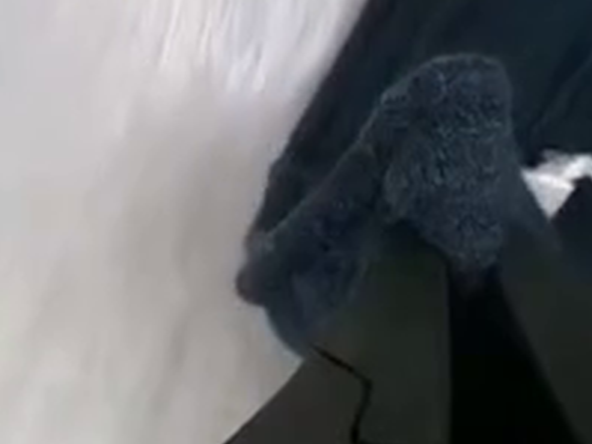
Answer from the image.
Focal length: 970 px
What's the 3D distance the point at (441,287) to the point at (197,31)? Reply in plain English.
About 16.3 cm.

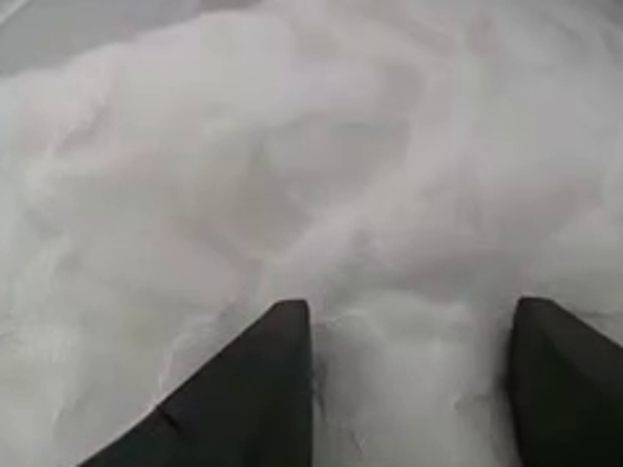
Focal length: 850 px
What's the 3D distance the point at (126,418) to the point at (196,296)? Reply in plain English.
About 1.9 cm.

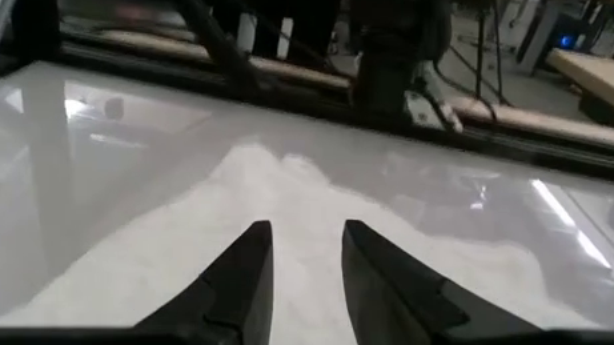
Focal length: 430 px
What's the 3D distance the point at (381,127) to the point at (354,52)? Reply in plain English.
About 8.2 cm.

